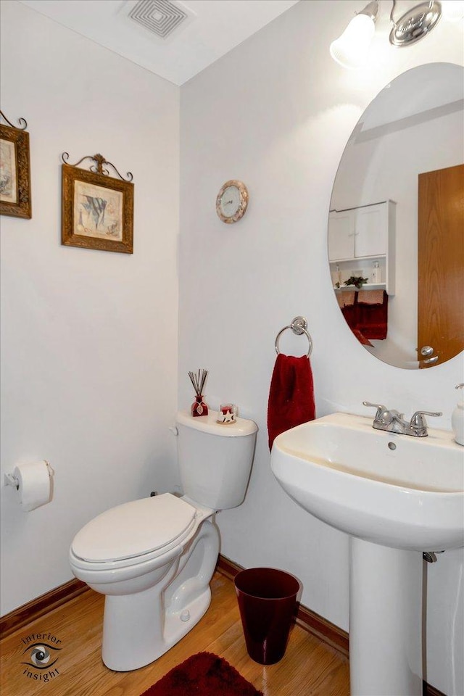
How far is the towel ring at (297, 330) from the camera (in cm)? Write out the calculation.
Edge pixels: (305, 319), (305, 354)
Actual size ~ 13.7 cm
Size in the image = 354 - 319 = 35 px
Focal length ~ 410 px
Depth = focal length * actual size / size in the image = 410 * 13.7 / 35 = 160.5 cm
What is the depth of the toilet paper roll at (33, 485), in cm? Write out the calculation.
Edge pixels: (32, 461), (32, 510)
Actual size ~ 18.4 cm
Size in the image = 510 - 461 = 49 px
Depth = focal length * actual size / size in the image = 410 * 18.4 / 49 = 154.0 cm
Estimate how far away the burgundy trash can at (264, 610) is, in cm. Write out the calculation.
Edge pixels: (267, 567), (267, 665)
Actual size ~ 34.1 cm
Size in the image = 665 - 567 = 98 px
Depth = focal length * actual size / size in the image = 410 * 34.1 / 98 = 142.7 cm
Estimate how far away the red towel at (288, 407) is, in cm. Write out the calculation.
Edge pixels: (306, 355), (270, 450)
Actual size ~ 36.8 cm
Size in the image = sqrt((306 - 270)**2 + (450 - 355)**2) = 102 px
Depth = focal length * actual size / size in the image = 410 * 36.8 / 102 = 147.9 cm
